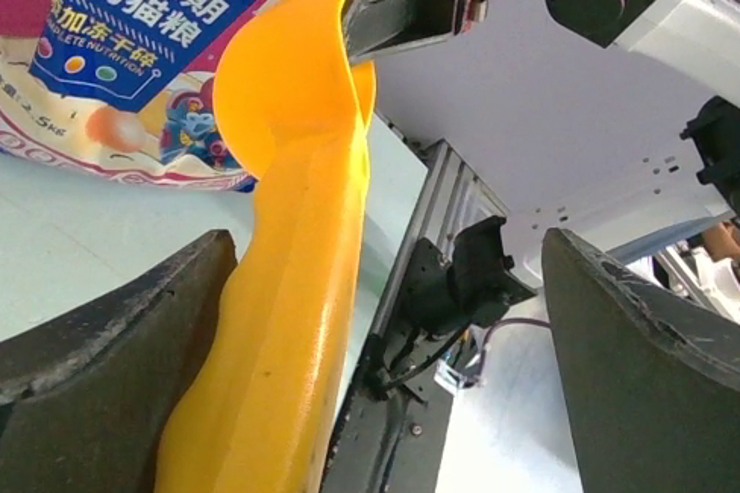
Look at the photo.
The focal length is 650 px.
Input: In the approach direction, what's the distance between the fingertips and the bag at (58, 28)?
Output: 7.9 inches
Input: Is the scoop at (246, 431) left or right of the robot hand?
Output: Left
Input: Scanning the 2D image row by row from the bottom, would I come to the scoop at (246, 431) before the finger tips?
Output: Yes
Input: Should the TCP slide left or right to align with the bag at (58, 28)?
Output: Left
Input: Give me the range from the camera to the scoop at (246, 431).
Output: 3.9 inches
